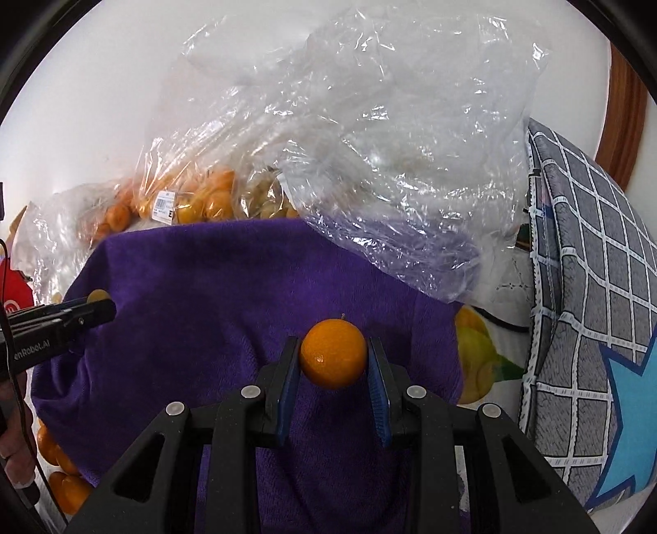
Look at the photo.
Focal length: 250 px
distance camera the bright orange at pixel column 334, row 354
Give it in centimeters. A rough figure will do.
The depth is 10 cm.
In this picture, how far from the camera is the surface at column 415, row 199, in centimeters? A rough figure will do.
The depth is 15 cm.
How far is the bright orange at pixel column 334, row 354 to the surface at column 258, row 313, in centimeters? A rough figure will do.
Somewhere around 8 cm.
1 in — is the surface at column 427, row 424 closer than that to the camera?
no
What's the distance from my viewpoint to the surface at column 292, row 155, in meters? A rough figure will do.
Depth: 0.19 m.
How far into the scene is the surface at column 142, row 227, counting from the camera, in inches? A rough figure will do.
It's roughly 10 in from the lens.
